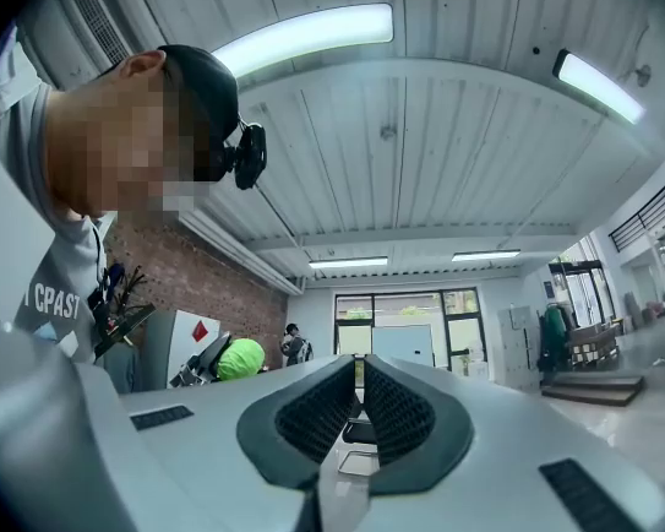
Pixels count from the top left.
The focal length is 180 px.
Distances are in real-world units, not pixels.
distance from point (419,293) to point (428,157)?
Roughly 3.43 m
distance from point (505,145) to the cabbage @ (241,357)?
Roughly 2.24 m
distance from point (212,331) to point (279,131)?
Roughly 1.89 m
